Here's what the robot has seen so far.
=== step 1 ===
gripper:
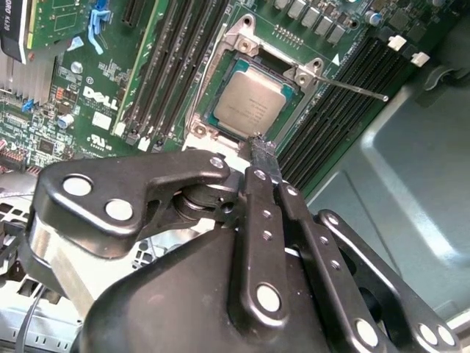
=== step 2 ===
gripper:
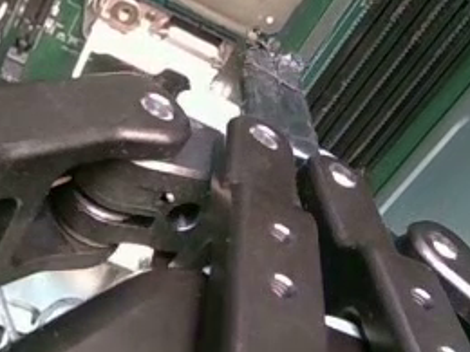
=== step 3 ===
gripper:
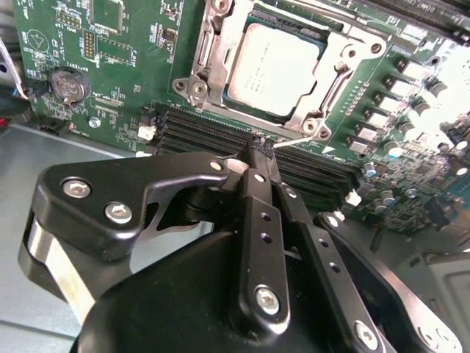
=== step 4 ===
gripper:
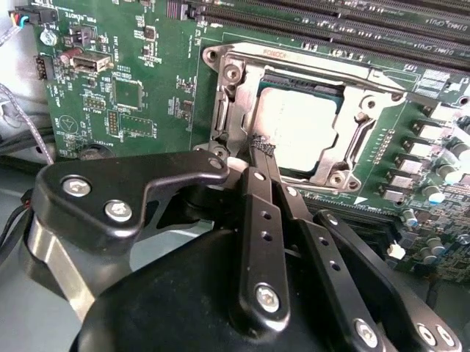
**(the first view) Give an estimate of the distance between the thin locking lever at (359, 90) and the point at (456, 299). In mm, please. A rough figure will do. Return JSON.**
{"result_mm": 109}

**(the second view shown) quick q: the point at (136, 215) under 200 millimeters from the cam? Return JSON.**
{"result": true}

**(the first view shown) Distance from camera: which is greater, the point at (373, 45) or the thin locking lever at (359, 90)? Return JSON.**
{"result": "point at (373, 45)"}

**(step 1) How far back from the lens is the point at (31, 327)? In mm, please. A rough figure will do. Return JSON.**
{"result_mm": 245}

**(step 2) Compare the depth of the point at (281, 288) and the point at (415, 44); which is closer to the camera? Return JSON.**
{"result": "point at (281, 288)"}

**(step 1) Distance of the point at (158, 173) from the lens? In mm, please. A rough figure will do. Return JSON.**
{"result_mm": 90}

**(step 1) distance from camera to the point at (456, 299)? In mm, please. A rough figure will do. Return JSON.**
{"result_mm": 124}

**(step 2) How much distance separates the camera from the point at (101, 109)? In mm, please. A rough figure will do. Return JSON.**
{"result_mm": 104}

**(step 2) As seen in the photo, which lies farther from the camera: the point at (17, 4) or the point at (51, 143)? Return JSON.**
{"result": "point at (17, 4)"}

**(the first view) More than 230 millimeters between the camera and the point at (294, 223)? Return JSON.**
{"result": false}

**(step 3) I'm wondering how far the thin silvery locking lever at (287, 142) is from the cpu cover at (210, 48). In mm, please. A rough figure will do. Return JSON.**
{"result_mm": 75}

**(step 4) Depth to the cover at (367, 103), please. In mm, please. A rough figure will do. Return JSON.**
{"result_mm": 142}

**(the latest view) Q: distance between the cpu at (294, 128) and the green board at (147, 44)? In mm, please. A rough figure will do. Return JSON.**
{"result_mm": 86}

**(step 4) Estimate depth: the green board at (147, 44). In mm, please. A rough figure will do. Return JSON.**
{"result_mm": 147}

